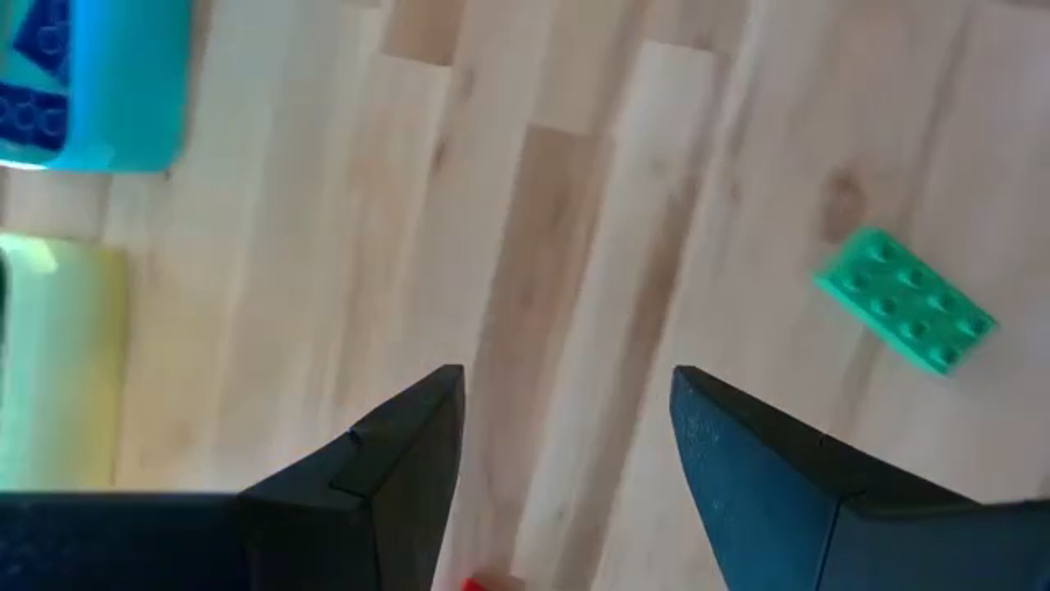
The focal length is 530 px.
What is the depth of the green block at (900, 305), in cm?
21.1
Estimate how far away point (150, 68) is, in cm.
25.3
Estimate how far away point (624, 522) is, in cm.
26.7
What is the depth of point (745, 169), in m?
0.247
